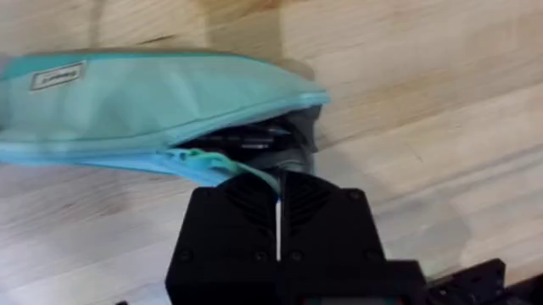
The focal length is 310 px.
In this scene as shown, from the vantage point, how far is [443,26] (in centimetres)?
28.9

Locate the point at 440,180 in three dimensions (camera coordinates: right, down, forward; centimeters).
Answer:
(19.1, 3.7, 35.9)

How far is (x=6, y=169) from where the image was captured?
25.3 centimetres

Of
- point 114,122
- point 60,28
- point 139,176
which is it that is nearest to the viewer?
point 114,122

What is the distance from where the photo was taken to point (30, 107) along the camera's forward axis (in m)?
0.187

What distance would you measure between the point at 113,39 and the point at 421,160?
0.318 meters

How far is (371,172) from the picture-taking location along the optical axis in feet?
1.094

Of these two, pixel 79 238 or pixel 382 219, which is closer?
pixel 79 238

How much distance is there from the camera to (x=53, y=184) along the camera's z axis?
26.6 cm

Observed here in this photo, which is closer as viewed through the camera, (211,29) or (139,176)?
(211,29)

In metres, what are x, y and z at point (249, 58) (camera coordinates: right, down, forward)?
(-0.021, -0.076, 0.261)

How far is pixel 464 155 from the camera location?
1.157 ft

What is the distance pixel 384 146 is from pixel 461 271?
0.815 feet

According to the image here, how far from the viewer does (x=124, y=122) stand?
192mm

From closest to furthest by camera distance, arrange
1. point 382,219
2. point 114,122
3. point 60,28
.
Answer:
1. point 114,122
2. point 60,28
3. point 382,219

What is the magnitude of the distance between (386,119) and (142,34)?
0.234 m

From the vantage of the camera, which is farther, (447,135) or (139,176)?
(447,135)

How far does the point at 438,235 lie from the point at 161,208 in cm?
33.4

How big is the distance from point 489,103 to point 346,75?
17.3 cm

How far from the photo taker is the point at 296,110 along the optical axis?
233mm

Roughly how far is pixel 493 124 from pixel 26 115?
1.386ft

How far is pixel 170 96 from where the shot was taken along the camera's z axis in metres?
0.190

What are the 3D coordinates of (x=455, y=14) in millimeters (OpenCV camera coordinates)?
(166, -123, 287)
